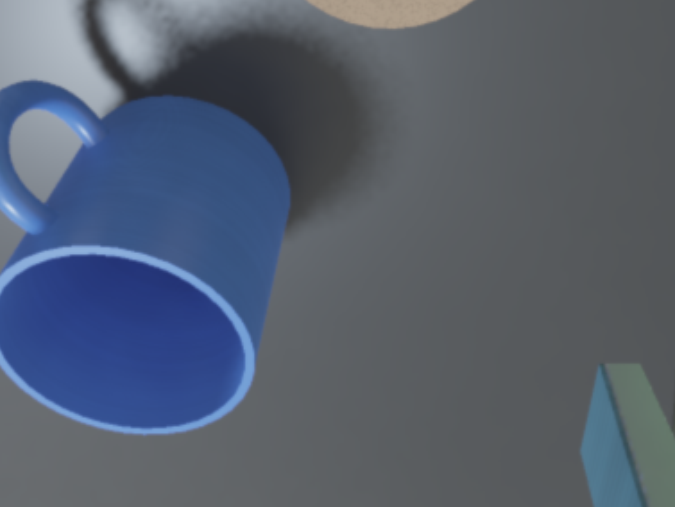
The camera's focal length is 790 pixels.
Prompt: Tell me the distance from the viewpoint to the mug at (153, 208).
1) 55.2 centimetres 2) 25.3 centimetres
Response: 2

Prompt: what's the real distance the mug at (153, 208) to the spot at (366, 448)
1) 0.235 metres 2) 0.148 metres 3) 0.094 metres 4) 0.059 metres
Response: 1

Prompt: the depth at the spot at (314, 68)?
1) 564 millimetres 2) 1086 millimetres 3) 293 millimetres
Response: 3

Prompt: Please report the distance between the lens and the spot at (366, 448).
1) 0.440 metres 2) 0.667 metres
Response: 1

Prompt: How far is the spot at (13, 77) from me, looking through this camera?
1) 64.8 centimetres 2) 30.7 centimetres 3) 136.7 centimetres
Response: 2

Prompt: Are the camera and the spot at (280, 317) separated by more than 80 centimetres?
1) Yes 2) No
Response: 2

